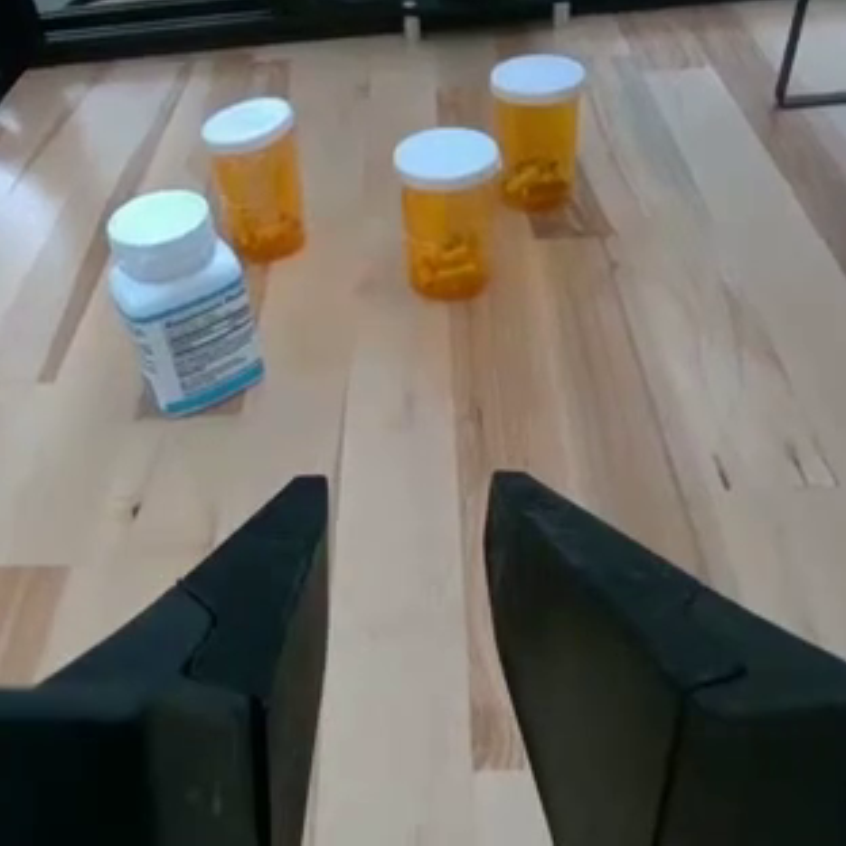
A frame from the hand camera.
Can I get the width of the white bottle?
Approx. 4.9 cm.
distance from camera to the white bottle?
Approx. 33.3 cm.
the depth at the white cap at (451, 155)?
Approx. 37.4 cm.
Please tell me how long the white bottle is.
Approx. 8.8 cm.
